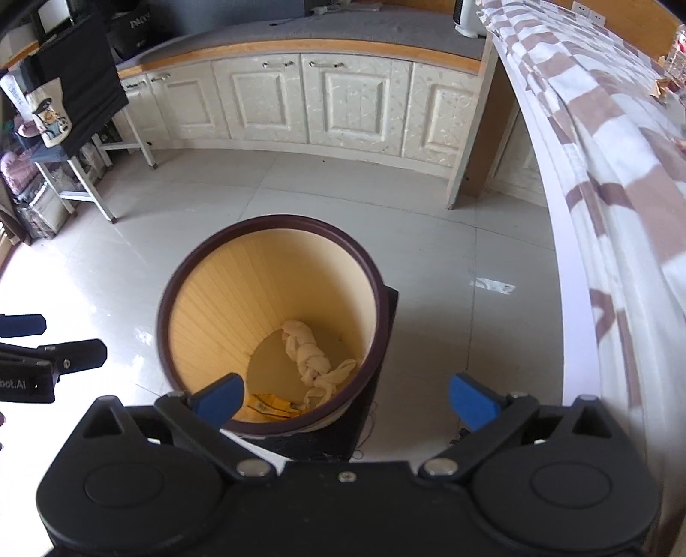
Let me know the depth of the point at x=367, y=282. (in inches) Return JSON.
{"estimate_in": 13.2}
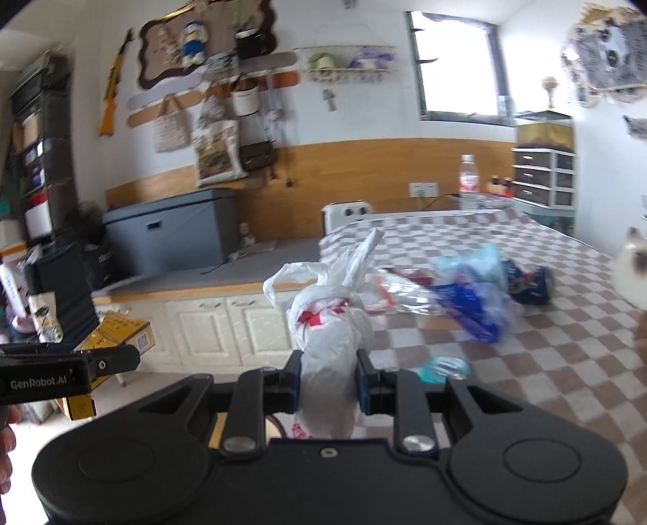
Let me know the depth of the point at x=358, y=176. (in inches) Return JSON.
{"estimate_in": 66.5}
